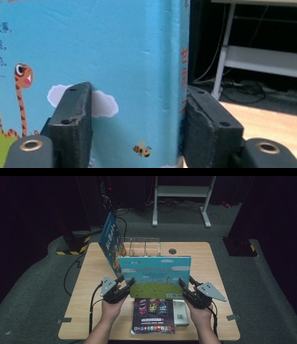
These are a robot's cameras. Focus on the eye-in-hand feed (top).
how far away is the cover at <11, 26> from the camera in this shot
0.4 feet

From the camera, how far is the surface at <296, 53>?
5.8 feet

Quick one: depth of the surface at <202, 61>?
6.3 feet

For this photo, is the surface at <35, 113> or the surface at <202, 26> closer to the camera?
the surface at <35, 113>

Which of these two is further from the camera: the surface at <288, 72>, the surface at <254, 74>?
the surface at <254, 74>

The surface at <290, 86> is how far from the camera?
6.7 feet

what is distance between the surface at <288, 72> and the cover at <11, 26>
6.3 feet

